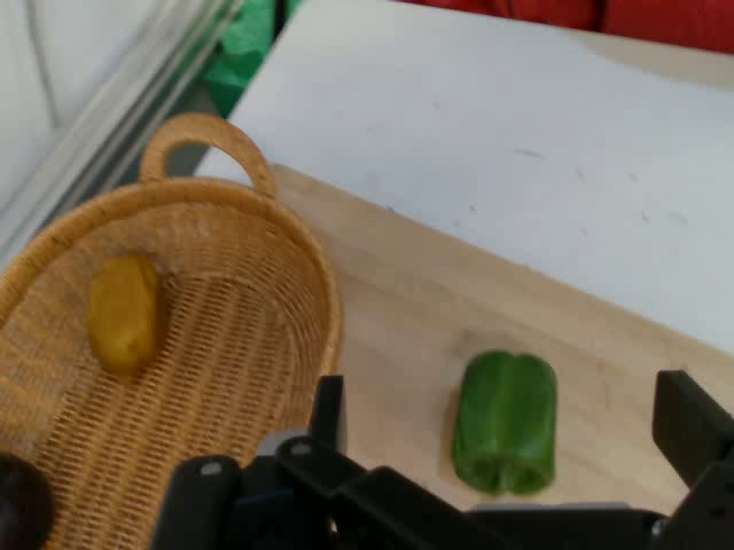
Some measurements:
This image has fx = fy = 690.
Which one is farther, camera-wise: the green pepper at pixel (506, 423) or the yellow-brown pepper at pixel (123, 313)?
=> the yellow-brown pepper
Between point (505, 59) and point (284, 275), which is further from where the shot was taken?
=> point (505, 59)
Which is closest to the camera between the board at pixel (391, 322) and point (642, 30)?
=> the board at pixel (391, 322)
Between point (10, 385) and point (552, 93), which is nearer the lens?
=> point (10, 385)
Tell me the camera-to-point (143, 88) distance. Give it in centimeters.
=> 75.2 centimeters
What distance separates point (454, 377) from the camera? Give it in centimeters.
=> 50.0 centimeters
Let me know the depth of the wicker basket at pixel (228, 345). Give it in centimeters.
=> 53.3 centimeters
